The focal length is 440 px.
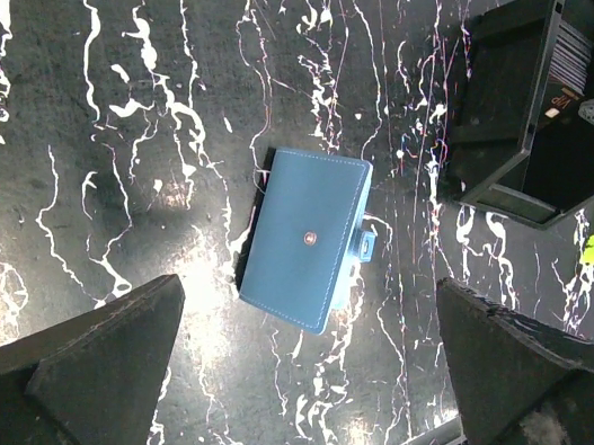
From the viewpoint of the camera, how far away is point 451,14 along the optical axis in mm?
362

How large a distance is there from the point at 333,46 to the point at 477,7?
15.4 cm

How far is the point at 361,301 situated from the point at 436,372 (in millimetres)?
117

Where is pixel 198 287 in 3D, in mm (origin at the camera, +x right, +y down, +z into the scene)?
(-64, 43, 291)

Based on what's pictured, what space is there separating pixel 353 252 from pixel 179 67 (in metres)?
0.160

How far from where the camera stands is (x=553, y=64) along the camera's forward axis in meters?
0.354

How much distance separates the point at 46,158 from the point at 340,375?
0.257 metres

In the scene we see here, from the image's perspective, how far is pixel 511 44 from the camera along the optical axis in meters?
0.344

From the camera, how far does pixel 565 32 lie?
0.358m

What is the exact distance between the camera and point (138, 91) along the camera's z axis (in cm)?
26.3

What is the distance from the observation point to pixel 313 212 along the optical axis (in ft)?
0.865

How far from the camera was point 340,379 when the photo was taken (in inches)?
13.76

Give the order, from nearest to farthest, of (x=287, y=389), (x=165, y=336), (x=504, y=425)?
1. (x=504, y=425)
2. (x=165, y=336)
3. (x=287, y=389)

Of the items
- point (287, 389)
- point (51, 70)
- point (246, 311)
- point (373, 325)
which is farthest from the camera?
point (373, 325)

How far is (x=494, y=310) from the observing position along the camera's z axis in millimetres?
108

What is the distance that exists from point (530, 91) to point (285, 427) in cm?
30.5

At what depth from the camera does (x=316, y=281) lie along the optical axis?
256 mm

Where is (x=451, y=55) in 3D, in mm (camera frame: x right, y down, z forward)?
(131, -141, 367)

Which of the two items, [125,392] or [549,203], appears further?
[549,203]

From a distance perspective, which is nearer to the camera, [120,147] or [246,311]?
[120,147]

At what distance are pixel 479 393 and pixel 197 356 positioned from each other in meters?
0.224

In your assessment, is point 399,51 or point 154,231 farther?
point 399,51

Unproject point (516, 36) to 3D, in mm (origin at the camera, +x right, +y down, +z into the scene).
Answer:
(173, -146, 338)
